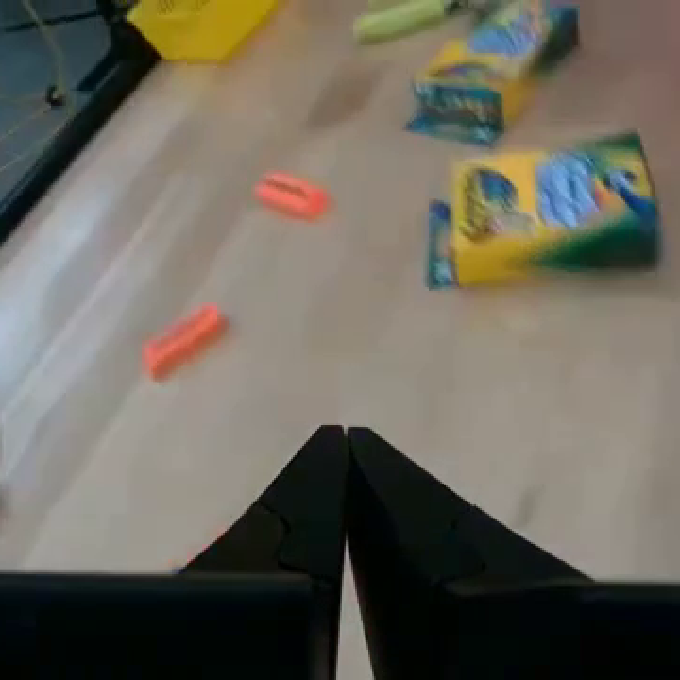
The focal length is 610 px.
The estimated length of the box near (552, 210) is 0.121 metres.
Between the box near (552, 210) and the orange eraser stub near (195, 331), the one more in the foreground is the box.
The segment joining the box near (552, 210) and the small orange stub near (288, 191) has a length of 0.183 metres.
